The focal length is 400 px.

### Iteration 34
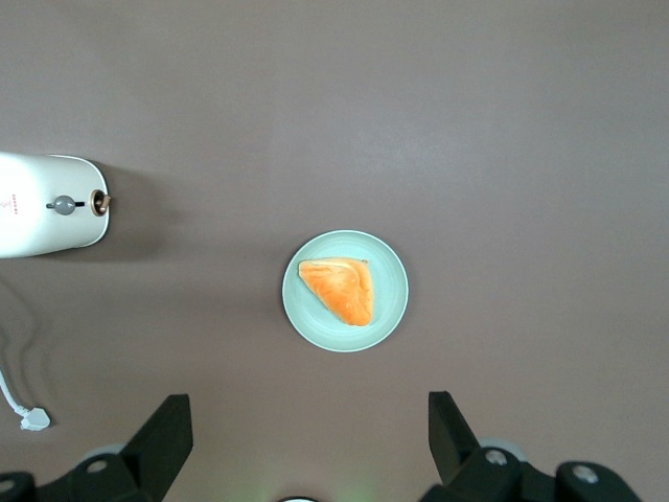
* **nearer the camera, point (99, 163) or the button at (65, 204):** the button at (65, 204)

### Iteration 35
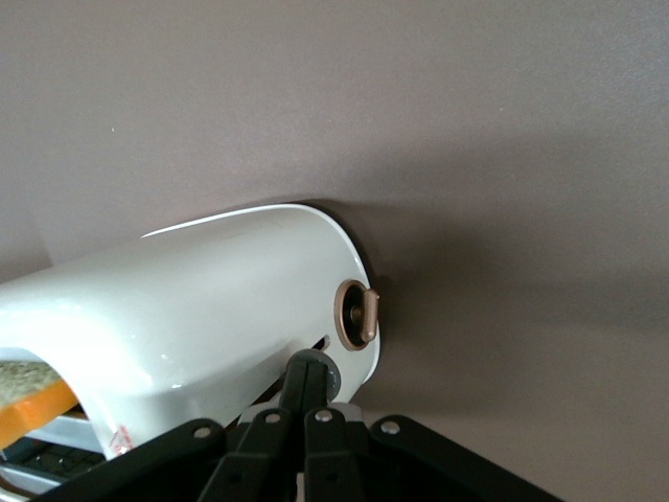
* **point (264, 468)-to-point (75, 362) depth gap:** 5.0 cm
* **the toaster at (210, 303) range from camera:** 15.6 cm
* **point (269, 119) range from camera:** 26.2 cm
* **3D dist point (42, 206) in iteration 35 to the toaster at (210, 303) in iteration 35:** 37.1 cm
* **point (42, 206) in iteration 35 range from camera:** 41.4 cm
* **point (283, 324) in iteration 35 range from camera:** 17.8 cm
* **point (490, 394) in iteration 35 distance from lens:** 24.8 cm
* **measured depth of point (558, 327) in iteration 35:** 21.8 cm
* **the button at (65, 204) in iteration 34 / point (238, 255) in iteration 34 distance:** 24.5 cm
